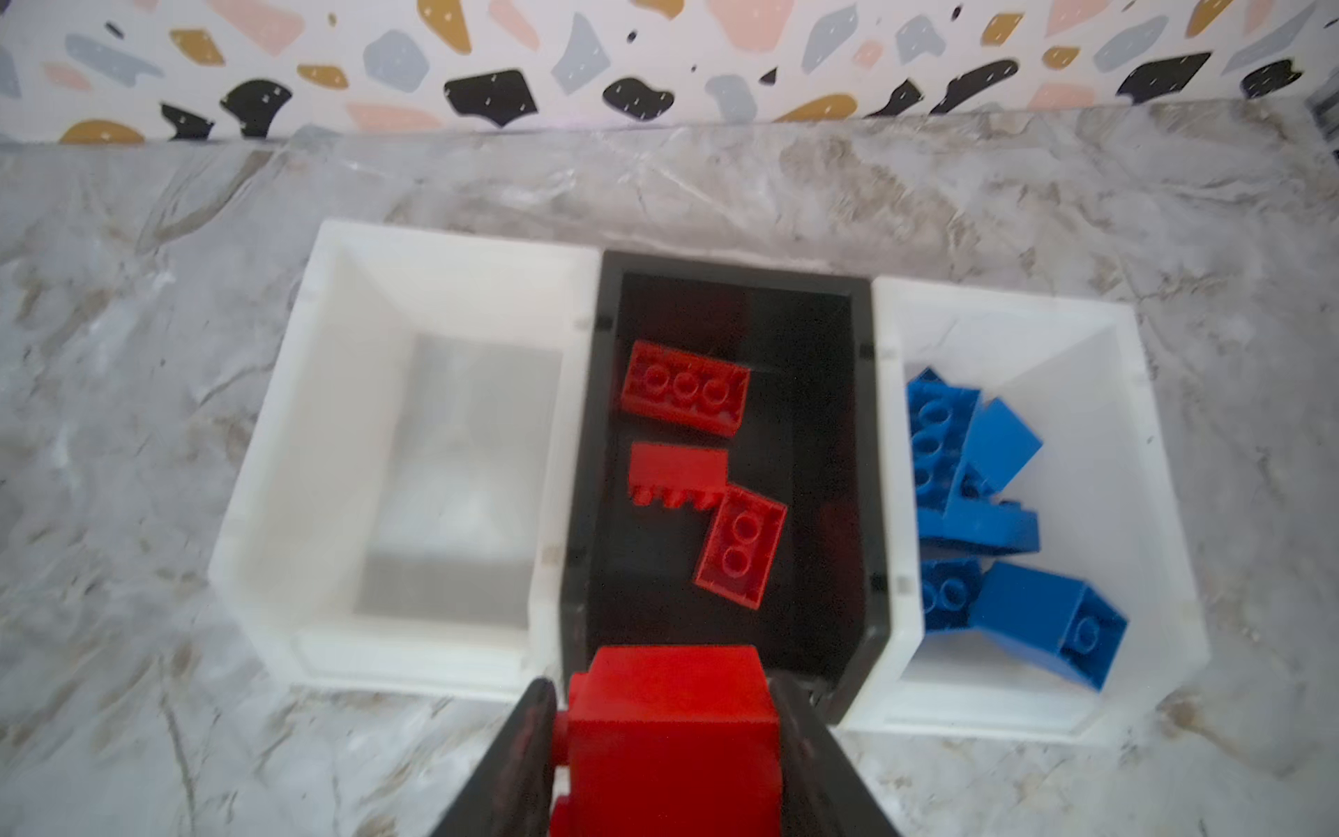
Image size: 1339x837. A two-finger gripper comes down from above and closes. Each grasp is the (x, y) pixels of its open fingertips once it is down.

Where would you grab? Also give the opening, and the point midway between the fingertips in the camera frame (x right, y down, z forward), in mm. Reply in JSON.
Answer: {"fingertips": [[681, 608], [730, 445]], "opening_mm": 84, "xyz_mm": [24, 40, 245]}

